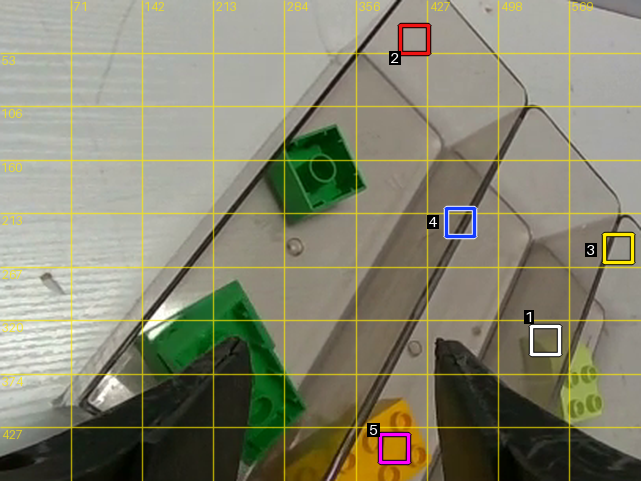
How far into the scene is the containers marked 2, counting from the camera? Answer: 12.2 in
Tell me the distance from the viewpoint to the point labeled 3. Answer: 13.2 in
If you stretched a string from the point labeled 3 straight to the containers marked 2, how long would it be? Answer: 6.3 in
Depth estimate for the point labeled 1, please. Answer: 11.4 in
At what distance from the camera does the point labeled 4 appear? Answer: 10.0 in
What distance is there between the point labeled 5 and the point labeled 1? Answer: 3.7 in
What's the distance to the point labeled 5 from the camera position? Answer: 10.1 in
